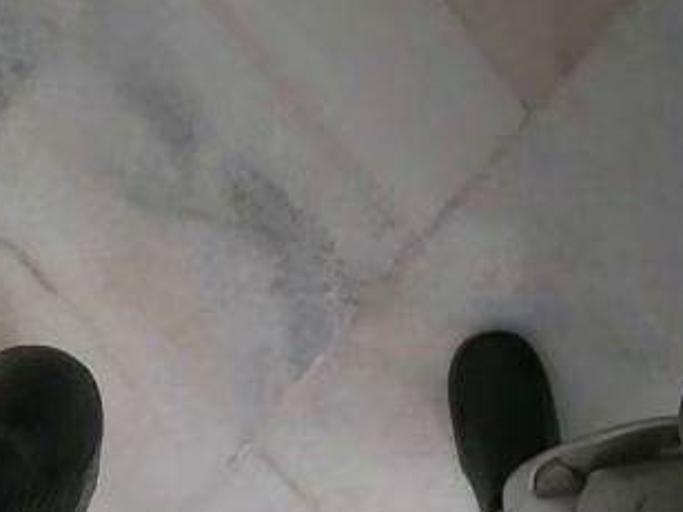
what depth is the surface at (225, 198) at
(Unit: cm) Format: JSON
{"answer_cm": 60.3}

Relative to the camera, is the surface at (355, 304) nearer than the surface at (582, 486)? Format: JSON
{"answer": false}

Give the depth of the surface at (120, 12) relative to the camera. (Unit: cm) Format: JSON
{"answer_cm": 60.5}

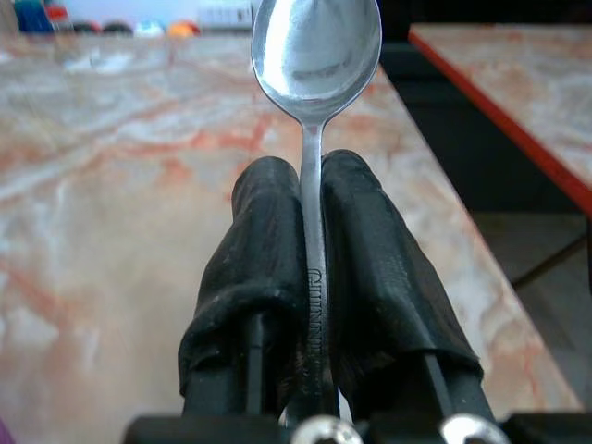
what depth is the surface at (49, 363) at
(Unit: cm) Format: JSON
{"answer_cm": 18.0}

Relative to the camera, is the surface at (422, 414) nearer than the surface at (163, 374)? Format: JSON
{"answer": true}

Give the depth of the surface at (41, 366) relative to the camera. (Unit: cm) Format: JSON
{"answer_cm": 17.8}

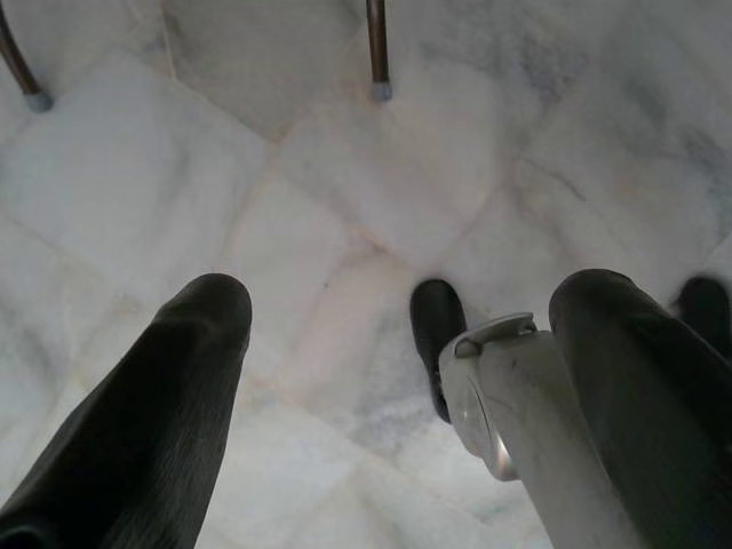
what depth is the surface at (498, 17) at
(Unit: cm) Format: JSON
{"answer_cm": 57.1}

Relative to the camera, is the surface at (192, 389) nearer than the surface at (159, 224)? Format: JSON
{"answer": true}

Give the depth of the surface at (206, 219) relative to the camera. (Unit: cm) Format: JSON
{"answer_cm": 60.2}

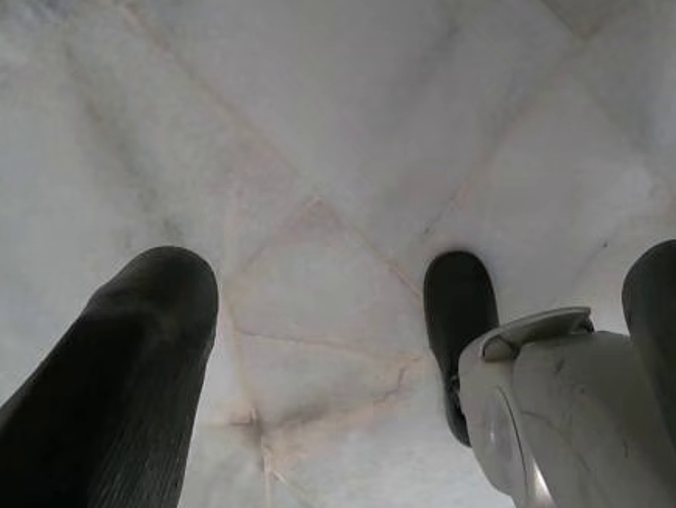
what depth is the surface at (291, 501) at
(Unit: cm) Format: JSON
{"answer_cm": 62.1}

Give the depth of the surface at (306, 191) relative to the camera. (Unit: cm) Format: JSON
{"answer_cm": 59.8}

